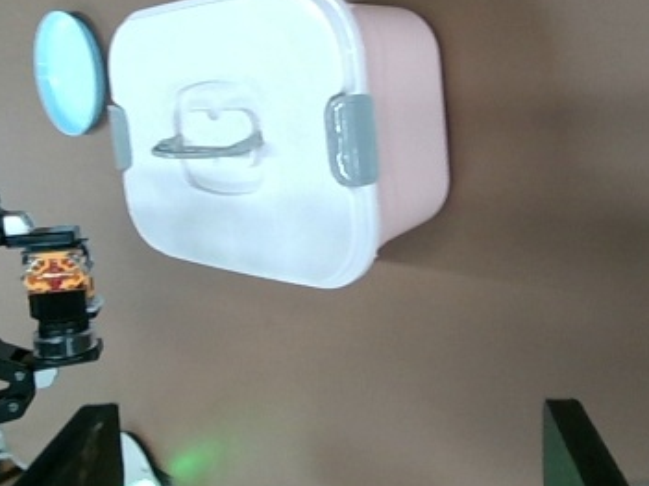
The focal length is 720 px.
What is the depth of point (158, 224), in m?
0.697
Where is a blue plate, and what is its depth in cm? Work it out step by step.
Position in the image: (69, 63)
Opposite edges: (69, 13), (69, 133)
Span in the image = 133 − 13 = 120 px
True span ≈ 18.6 cm
Depth = focal length × true span / span in the image = 720 × 18.6 / 120 = 111.6 cm
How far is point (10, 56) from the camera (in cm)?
122.6
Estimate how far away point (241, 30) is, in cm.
56.6
